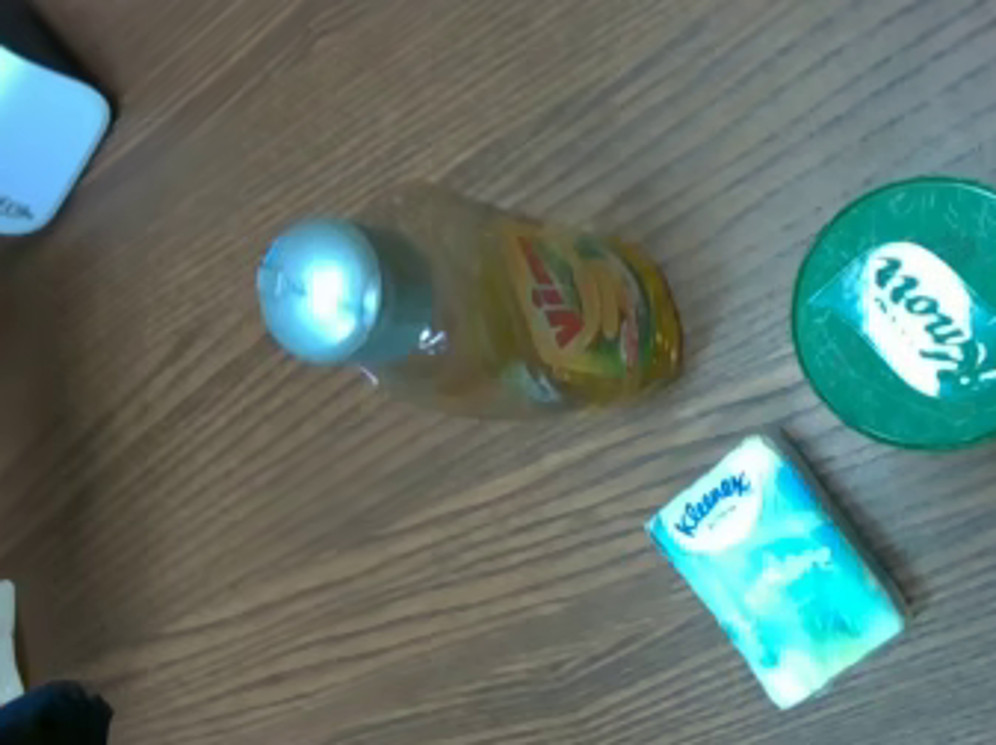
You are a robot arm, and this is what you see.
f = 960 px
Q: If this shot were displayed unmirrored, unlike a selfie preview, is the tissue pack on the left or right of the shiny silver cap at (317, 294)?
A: right
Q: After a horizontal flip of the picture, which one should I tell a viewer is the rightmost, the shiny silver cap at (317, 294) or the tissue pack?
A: the shiny silver cap
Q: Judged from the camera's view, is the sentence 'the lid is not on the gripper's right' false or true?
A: false
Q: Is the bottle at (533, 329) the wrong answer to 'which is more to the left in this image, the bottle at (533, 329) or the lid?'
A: no
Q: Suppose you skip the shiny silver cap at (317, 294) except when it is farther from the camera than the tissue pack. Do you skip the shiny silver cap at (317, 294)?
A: yes
